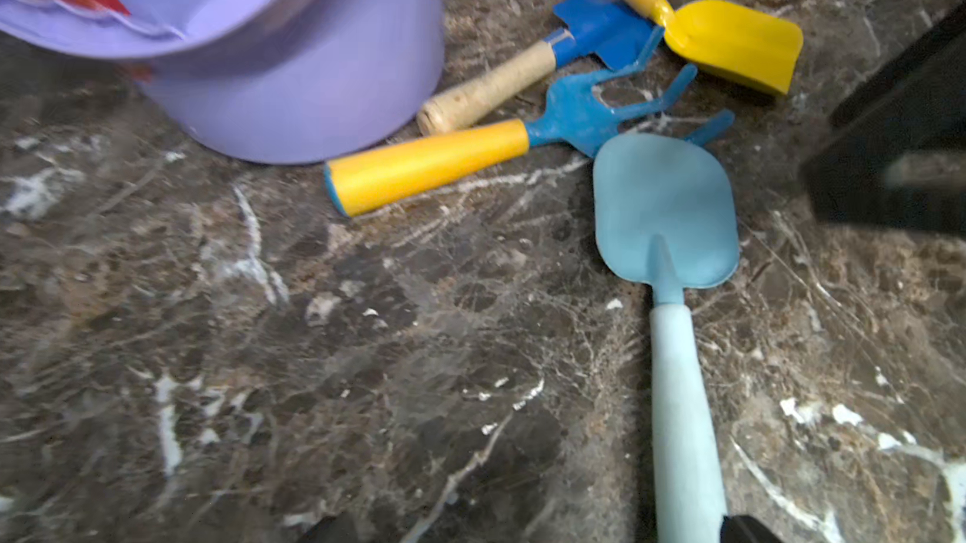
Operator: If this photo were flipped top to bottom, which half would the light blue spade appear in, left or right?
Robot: Right.
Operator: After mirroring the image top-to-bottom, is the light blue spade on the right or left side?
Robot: Right.
